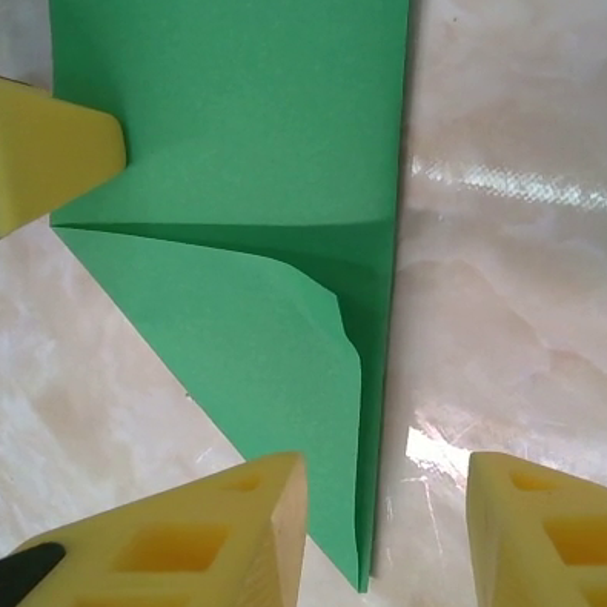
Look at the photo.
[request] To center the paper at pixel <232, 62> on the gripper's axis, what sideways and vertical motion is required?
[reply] You'd move 4.1 centimeters left and 4.8 centimeters up.
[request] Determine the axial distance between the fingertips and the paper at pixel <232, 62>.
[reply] About 9.9 centimeters along the axis.
